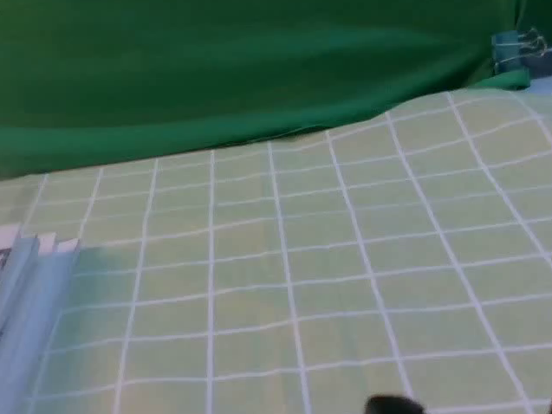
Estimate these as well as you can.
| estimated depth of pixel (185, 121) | 0.466 m |
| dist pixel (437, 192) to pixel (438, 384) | 0.132 m |
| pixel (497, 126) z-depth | 0.427 m |
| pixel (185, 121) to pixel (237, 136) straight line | 0.033 m |
